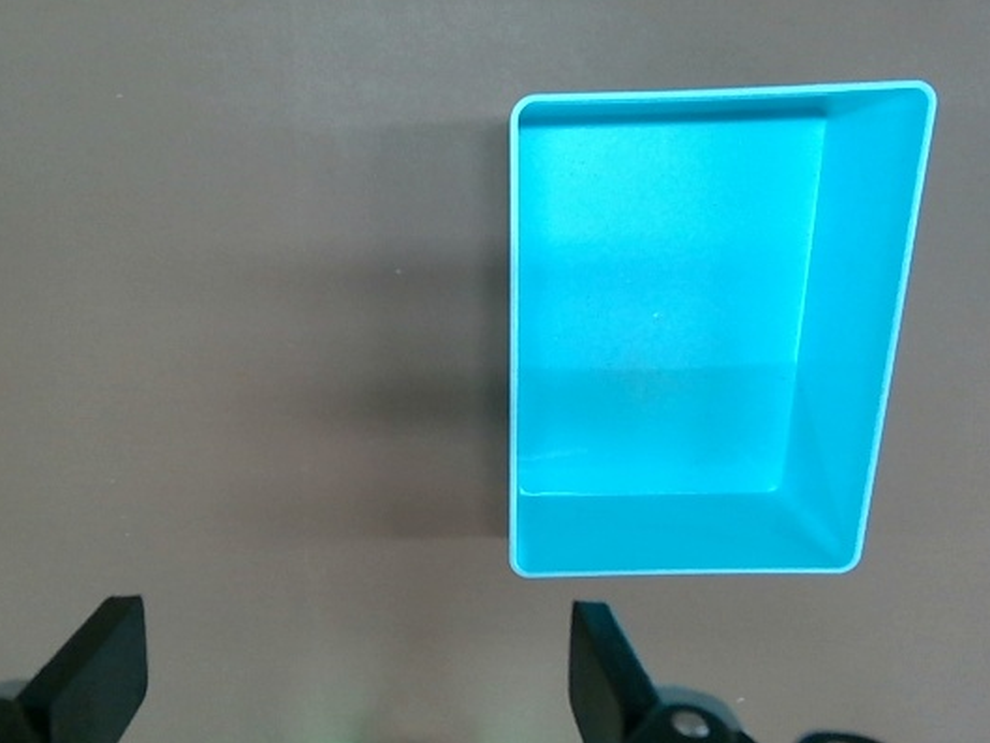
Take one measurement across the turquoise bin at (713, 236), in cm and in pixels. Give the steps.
Real size ≈ 25.1 cm
Opposite edges: (511, 328), (897, 328)
Apparent size = 897 − 511 = 386 px
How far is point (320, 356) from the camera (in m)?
0.573
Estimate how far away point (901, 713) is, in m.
0.647
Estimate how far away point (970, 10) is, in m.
0.484
